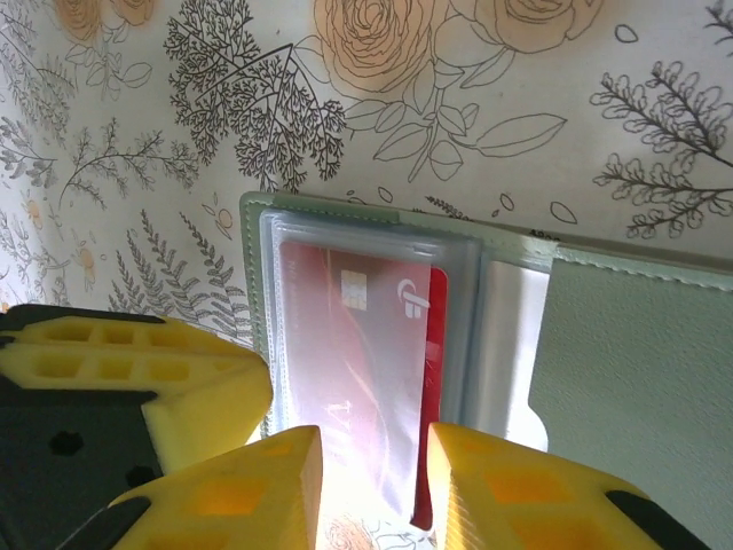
Taking error as where the robot ended minus where it should be, in image x increasing rightward: if it should be at the red credit card at pixel x=355, y=317 but ended at the wallet, is the error negative or positive? positive
Put a dot at the midpoint of the red credit card at pixel x=355, y=317 and the wallet: is the wallet to the dot's left or right? right
